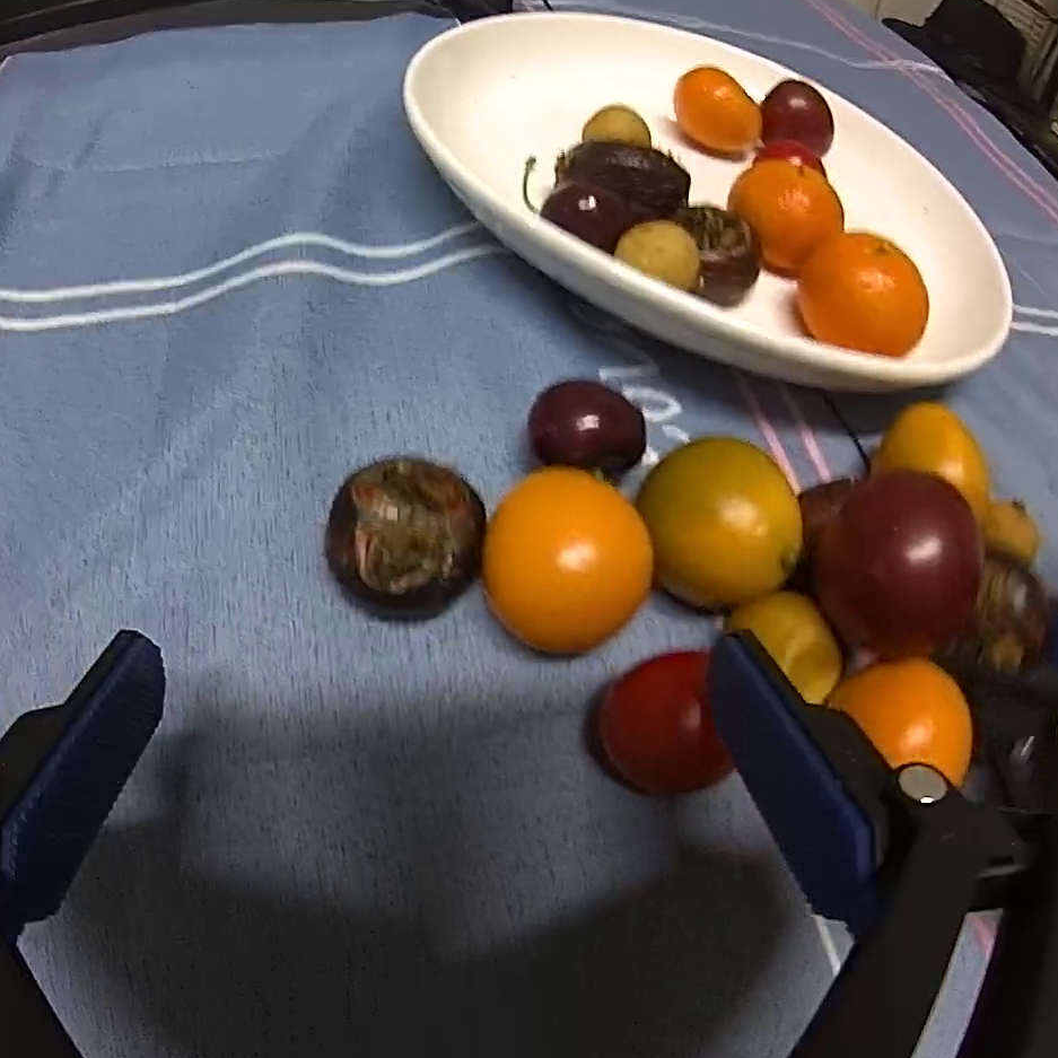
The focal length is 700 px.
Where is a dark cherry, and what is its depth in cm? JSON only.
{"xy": [584, 422], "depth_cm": 15.0}
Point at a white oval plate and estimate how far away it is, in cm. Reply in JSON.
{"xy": [501, 90], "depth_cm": 27.1}
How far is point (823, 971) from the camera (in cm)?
9.8
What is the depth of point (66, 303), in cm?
19.5
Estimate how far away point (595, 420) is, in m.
0.15
